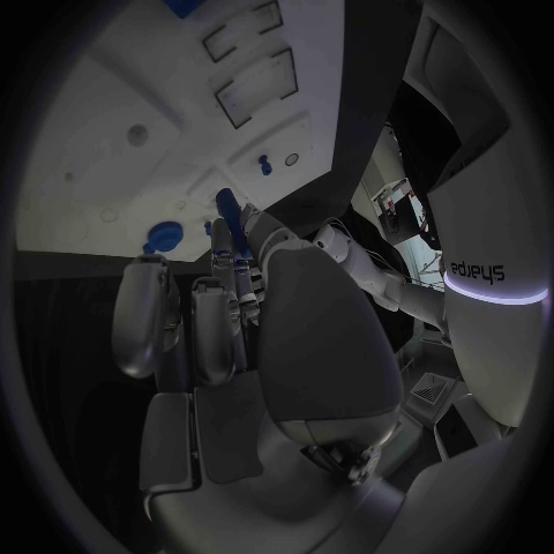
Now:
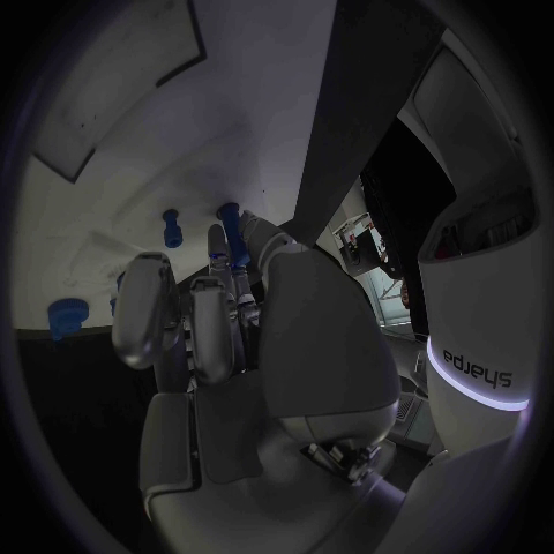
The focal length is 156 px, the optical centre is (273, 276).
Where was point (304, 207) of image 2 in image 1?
[339, 161]
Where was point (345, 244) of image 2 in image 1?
[384, 211]
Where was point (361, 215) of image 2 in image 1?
[400, 180]
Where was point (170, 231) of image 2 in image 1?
[264, 165]
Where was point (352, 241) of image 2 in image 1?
[391, 208]
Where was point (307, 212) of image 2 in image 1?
[342, 166]
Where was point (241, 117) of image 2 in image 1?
[302, 108]
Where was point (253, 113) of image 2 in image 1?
[308, 106]
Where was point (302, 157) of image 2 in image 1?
[335, 126]
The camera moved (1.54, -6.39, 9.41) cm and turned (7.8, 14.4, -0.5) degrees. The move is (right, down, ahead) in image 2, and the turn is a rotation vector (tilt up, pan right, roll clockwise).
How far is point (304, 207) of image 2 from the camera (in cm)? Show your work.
Match in image 1: (339, 161)
Lens distortion: too large to triangulate
Depth by eye ≈ 23.0 cm
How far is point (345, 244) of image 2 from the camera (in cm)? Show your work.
Match in image 1: (384, 211)
Lens distortion: too large to triangulate
Depth by eye ≈ 157.7 cm
